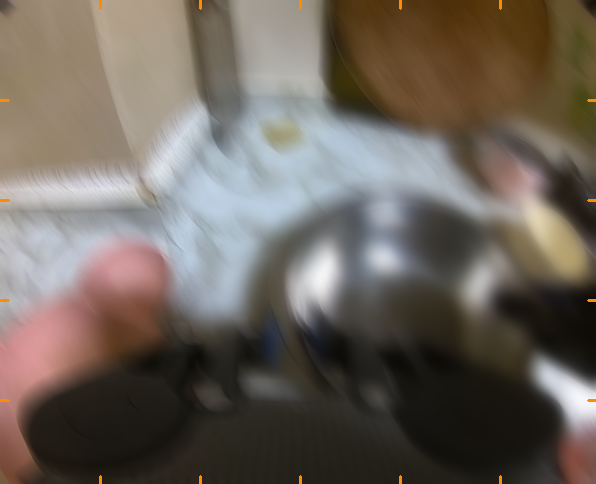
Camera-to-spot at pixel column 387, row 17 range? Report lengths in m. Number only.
0.256
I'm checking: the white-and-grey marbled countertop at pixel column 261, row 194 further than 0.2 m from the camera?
Yes.
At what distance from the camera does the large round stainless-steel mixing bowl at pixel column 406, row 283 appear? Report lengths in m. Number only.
0.217
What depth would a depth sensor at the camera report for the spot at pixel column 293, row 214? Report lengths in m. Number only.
0.282
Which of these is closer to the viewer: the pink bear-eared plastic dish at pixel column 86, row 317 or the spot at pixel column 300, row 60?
pink bear-eared plastic dish at pixel column 86, row 317
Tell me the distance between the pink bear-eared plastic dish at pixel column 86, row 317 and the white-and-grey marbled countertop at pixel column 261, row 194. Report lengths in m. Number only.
0.213
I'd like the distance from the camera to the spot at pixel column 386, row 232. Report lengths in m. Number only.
0.225
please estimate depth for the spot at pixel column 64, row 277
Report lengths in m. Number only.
0.222
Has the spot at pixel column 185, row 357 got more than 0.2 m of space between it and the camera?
No.
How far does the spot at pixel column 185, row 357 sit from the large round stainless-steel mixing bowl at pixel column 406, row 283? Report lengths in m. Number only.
0.188
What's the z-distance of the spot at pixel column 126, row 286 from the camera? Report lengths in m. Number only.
0.173
